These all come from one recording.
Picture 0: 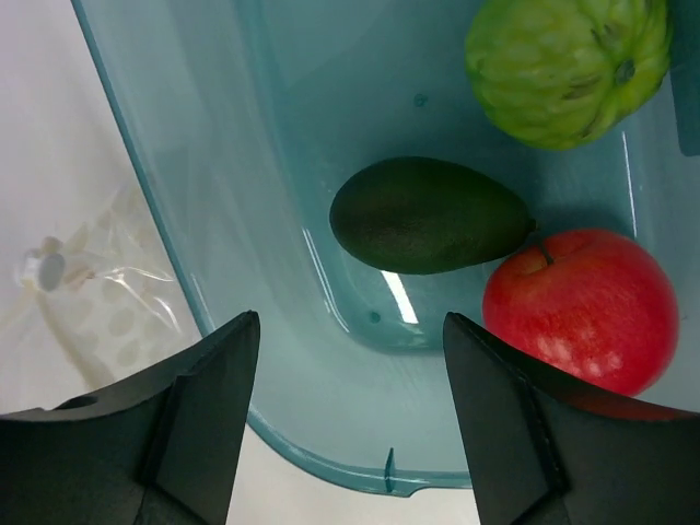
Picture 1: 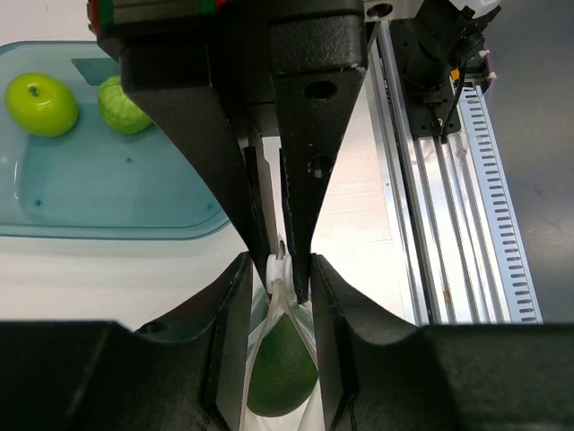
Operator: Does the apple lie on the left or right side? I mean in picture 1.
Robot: left
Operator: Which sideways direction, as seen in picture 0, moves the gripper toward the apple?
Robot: right
